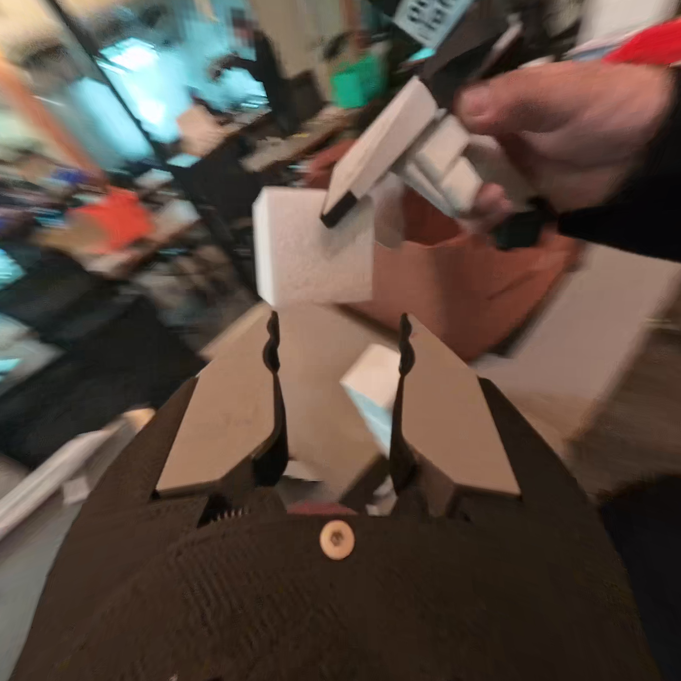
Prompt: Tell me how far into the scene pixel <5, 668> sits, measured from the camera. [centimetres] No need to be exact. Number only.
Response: 25

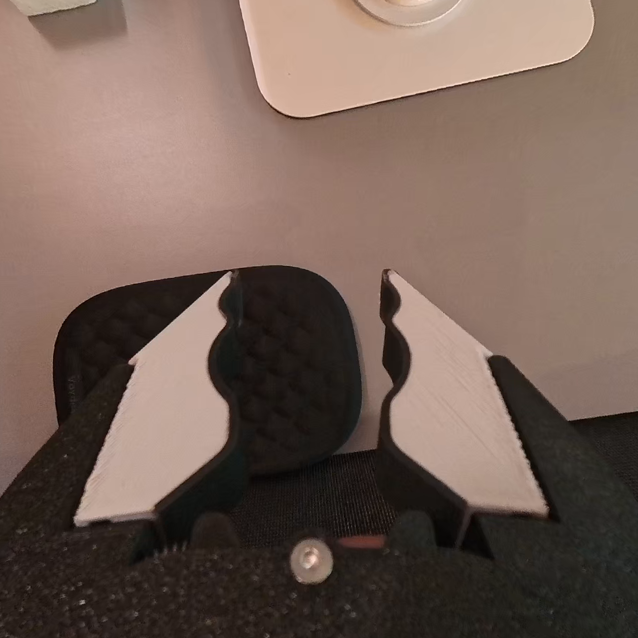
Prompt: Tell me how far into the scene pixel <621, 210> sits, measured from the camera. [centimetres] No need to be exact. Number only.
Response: 26

